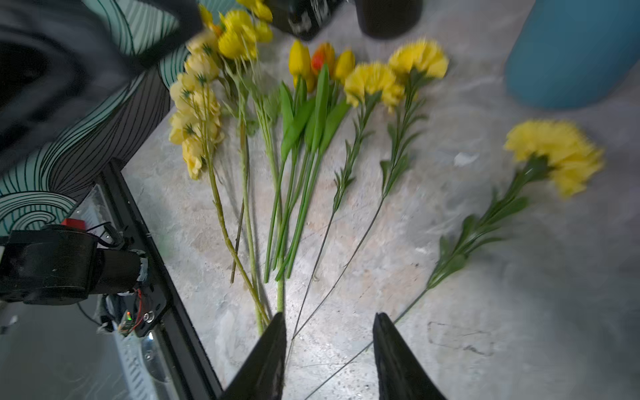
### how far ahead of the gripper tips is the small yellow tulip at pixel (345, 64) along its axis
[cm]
32.3cm

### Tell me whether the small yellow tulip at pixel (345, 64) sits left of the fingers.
nope

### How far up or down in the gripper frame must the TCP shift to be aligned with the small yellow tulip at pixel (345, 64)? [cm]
10.5cm up

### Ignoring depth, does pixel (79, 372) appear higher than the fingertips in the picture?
nope

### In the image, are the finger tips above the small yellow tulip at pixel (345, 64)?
nope

